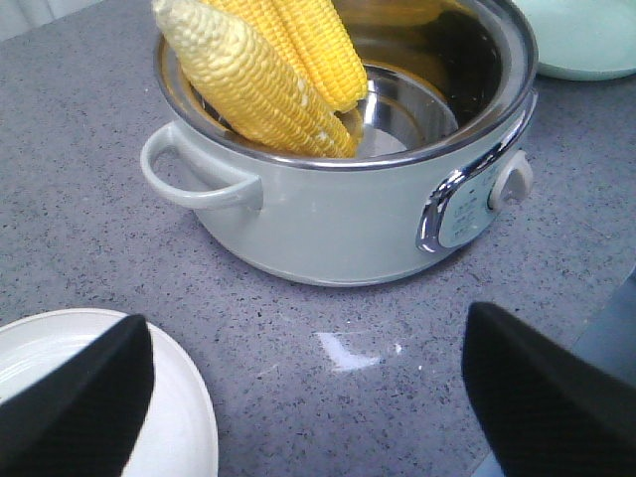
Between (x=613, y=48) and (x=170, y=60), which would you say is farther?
(x=613, y=48)

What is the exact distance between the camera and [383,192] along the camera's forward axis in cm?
25.7

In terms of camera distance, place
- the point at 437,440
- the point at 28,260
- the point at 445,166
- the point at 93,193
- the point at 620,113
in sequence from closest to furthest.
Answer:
the point at 445,166, the point at 437,440, the point at 28,260, the point at 93,193, the point at 620,113

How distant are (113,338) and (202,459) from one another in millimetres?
198

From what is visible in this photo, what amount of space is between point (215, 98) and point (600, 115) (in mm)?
390

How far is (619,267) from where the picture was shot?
359 millimetres

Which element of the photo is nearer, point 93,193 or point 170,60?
point 170,60

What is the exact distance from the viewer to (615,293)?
1.135ft

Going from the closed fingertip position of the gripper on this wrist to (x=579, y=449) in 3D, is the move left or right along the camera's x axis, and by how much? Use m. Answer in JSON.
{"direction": "right", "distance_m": 0.041}

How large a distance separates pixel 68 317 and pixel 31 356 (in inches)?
1.26

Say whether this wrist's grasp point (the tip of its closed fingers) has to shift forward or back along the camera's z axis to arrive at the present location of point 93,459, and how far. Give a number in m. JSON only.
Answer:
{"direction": "back", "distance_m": 0.031}

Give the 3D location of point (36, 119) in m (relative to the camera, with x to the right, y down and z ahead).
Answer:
(-0.264, -0.093, 0.483)

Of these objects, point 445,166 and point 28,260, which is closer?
point 445,166

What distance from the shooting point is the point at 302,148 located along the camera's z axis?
0.281 meters

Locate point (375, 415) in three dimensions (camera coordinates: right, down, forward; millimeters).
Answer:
(41, 121, 297)

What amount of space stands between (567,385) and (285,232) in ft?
0.703

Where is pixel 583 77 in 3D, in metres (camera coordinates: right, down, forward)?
(0.260, -0.130, 0.466)

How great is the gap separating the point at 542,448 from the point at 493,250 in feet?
0.979

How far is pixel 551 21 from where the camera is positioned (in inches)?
21.51

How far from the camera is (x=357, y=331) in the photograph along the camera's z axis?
1.088 ft

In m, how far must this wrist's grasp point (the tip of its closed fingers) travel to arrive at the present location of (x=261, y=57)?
0.153

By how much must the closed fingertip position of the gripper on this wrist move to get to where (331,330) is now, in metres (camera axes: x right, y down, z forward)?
(0.016, 0.048, 0.212)

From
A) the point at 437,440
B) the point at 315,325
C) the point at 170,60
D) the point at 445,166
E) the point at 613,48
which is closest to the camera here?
the point at 445,166

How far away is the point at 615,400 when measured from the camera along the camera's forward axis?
0.249 feet

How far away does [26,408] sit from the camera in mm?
76

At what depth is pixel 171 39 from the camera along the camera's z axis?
0.690 ft

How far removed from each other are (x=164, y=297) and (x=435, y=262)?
0.626 ft
